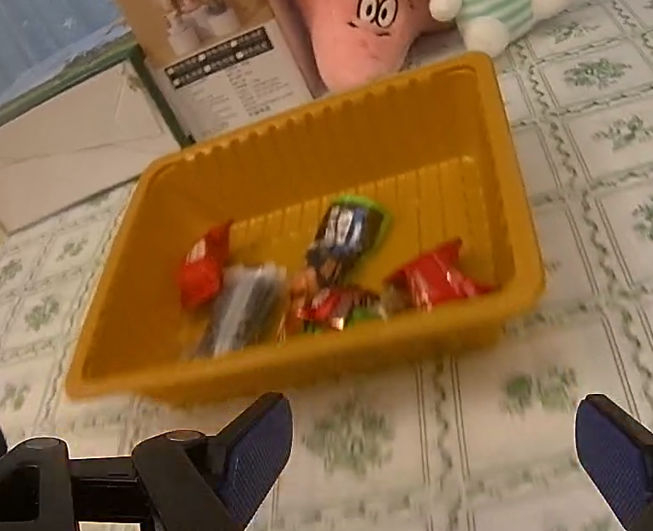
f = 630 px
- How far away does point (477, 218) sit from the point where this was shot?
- about 38.0 centimeters
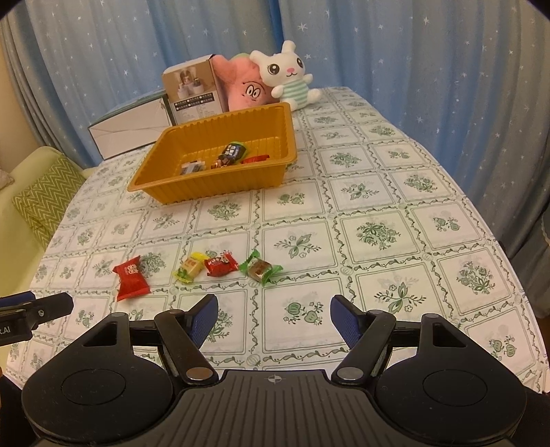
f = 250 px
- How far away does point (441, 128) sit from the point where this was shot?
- about 71.2 centimeters
